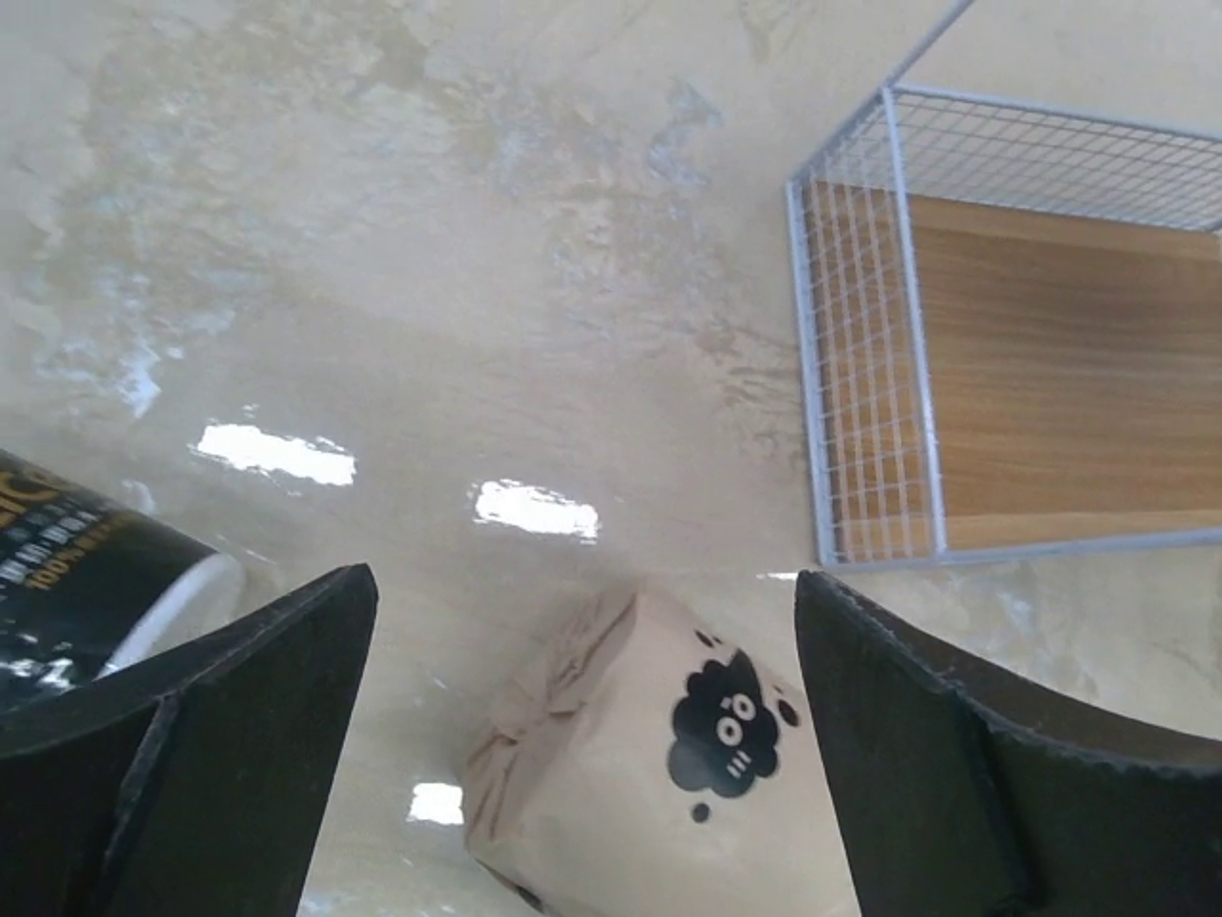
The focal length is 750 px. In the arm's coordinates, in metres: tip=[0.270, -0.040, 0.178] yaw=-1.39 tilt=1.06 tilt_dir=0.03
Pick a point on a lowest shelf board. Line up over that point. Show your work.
Lowest shelf board: pixel (1075, 329)
Where the gripper would land: (488, 600)
Error right in the image ≈ 0.313 m
Error up in the image ≈ 0.149 m
Image right, in the arm's axes = (cos(yaw), sin(yaw)) = (cos(-1.39), sin(-1.39)) = (0.180, -0.984)
Image up, in the arm's axes = (-sin(yaw), cos(yaw)) = (0.984, 0.180)
Move = error right × image right + error up × image up = 0.313 × (0.180, -0.984) + 0.149 × (0.984, 0.180) = (0.203, -0.281) m
Target = tip + move = (0.270, -0.040) + (0.203, -0.281) = (0.473, -0.321) m
Distance to move = √(0.203² + (-0.281)²) = 0.347 m
Already lined up (within 0.02 m)? 0.347 ≥ 0.02, so no
